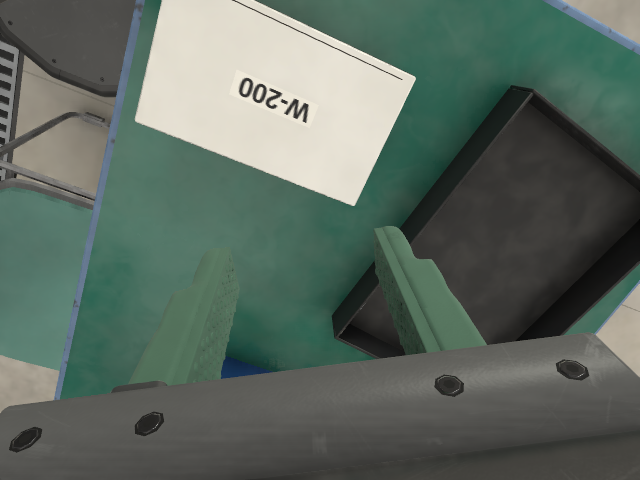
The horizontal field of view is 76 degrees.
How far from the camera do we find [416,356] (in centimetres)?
7.5

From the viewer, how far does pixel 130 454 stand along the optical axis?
0.208 ft

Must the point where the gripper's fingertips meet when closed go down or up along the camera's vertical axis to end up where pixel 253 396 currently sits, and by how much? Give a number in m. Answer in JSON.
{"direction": "down", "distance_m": 0.020}

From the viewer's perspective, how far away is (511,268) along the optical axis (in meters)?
0.55

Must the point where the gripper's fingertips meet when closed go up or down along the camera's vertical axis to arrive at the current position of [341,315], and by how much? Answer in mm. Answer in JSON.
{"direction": "down", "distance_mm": 92}

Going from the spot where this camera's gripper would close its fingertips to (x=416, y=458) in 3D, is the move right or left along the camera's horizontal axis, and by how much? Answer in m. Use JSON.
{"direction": "right", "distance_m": 0.020}

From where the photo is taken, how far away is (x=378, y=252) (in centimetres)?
14.8

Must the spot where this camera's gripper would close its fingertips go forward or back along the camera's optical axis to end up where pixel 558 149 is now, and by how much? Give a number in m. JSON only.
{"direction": "forward", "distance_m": 0.318}

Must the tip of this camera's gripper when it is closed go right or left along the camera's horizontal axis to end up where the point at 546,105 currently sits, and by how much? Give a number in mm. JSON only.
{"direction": "right", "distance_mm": 237}

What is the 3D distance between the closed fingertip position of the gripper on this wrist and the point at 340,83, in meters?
0.21

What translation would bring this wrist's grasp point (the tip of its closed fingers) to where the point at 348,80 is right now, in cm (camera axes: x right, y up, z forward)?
(2.9, 13.6, 16.6)

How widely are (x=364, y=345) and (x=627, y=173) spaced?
0.37m

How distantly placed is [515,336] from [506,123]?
33.0 centimetres

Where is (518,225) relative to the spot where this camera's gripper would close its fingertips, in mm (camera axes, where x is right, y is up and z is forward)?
(259, 26, 358)

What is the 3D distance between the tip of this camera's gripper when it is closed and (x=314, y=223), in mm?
349

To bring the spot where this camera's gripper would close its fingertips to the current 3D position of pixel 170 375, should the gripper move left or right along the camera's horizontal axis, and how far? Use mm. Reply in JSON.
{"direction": "left", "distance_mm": 29}

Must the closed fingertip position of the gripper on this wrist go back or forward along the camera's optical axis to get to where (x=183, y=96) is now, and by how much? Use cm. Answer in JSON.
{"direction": "forward", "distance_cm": 16.5}

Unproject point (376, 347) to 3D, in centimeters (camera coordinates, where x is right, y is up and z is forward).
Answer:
(7.8, -14.8, 56.4)

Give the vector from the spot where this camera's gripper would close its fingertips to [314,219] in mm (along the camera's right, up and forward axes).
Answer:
(-1, 33, 346)

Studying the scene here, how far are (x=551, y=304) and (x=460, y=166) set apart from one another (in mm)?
269
